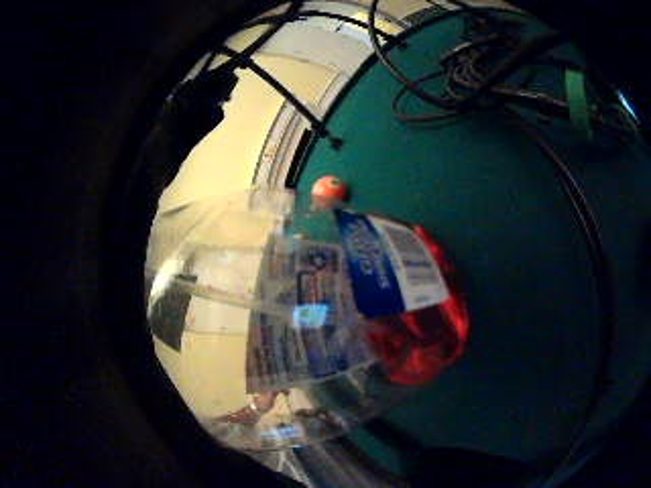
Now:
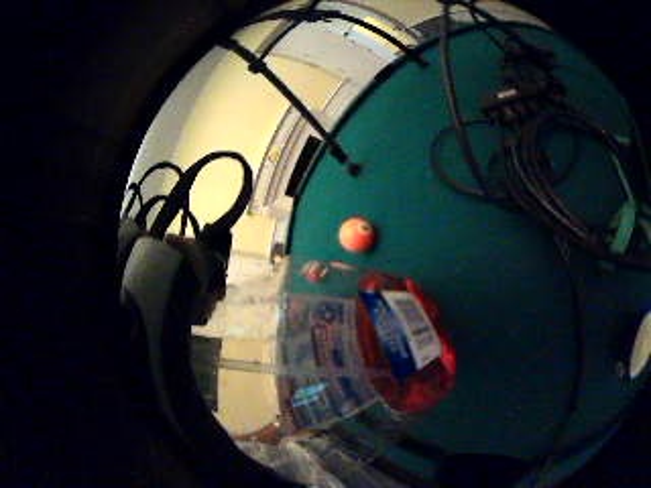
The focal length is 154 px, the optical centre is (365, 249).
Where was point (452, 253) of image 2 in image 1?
[418, 183]
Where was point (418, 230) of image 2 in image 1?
[386, 174]
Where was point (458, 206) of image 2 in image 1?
[422, 139]
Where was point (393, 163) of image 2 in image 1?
[368, 127]
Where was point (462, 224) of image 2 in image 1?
[426, 153]
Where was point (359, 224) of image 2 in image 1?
[329, 179]
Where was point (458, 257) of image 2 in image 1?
[425, 184]
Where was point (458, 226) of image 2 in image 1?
[423, 156]
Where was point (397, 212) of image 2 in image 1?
[369, 166]
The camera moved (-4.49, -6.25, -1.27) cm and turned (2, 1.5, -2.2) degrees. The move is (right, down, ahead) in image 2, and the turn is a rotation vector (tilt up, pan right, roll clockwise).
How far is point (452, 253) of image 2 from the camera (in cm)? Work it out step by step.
In image 1: (418, 183)
Lens distortion: too large to triangulate
Depth: about 15.6 cm
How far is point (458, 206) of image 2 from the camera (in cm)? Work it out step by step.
In image 1: (422, 139)
Lens distortion: too large to triangulate
Depth: about 15.7 cm
